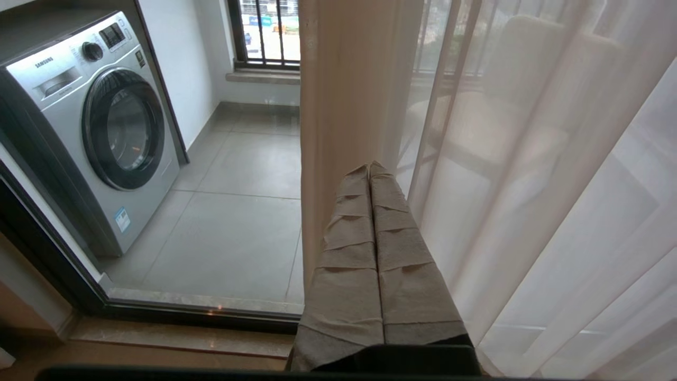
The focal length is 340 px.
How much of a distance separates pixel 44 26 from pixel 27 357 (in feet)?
3.493

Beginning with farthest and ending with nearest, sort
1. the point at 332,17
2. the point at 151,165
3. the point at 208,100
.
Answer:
the point at 208,100
the point at 151,165
the point at 332,17

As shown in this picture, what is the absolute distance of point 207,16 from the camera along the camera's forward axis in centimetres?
184.0

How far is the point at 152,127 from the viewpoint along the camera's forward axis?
145.6cm

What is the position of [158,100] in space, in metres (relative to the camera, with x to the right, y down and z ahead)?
(-0.799, -0.431, 1.482)

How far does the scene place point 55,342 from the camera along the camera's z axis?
1132 mm

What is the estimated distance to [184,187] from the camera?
5.612 feet

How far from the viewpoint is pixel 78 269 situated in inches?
41.81

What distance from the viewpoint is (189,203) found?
1.634 m

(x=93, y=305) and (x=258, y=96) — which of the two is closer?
(x=93, y=305)

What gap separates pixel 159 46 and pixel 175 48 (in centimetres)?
13.4

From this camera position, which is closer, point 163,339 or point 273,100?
point 163,339

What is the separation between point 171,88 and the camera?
1.613m

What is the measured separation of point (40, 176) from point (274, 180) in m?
0.913

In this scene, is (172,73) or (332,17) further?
(172,73)

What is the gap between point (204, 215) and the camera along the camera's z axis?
158.4 centimetres

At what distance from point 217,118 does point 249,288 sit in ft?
3.937

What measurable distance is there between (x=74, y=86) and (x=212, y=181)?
75.1cm

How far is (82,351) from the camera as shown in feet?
3.696

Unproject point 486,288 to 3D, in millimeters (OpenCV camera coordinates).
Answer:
(326, 202, 766)

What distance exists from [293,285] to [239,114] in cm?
125.7

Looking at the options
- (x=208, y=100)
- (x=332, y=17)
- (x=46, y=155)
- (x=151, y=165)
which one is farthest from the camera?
(x=208, y=100)

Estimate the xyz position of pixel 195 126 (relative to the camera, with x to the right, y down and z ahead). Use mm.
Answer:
(-804, -396, 1877)
